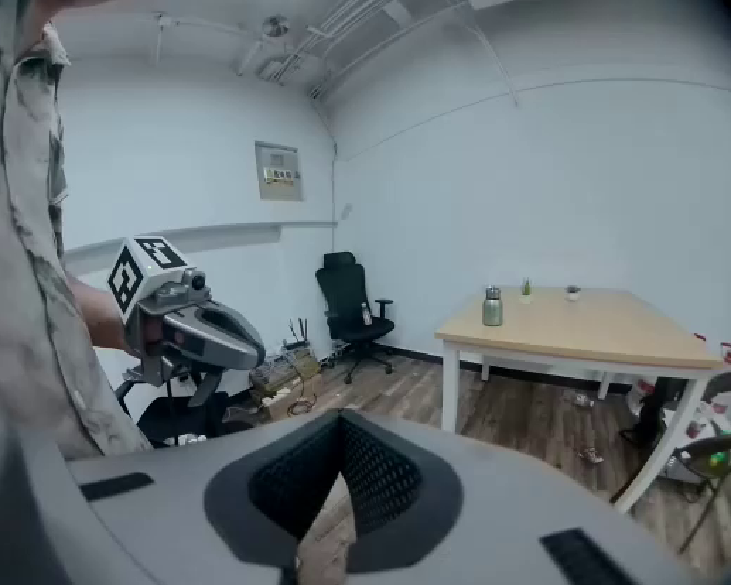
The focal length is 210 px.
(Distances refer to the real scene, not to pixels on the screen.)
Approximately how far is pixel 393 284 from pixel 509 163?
59.35 inches

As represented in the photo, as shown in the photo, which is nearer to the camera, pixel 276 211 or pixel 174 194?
pixel 174 194

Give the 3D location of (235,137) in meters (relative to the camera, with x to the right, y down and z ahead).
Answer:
(-1.116, -1.428, 1.495)

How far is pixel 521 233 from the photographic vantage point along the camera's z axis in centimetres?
142.2

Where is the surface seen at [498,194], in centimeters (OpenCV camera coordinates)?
(102.3, -75.6, 146.6)

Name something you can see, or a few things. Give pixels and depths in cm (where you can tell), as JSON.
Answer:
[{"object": "cup", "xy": [492, 305], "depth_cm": 77.5}, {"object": "table", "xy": [620, 335]}]

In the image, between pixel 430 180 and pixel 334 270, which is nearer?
pixel 430 180

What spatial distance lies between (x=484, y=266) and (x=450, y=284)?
0.34 meters

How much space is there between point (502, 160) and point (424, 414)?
1.97 metres

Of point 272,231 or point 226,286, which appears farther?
point 272,231

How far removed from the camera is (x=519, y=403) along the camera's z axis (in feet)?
4.32

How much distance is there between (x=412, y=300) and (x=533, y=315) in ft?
4.47

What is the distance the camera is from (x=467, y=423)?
123.6 centimetres

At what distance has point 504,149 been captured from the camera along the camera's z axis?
1343 millimetres

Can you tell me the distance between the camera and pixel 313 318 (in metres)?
2.27

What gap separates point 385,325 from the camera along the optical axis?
206.2 cm

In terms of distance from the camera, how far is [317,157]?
219.9 centimetres

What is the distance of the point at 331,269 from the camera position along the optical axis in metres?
2.29
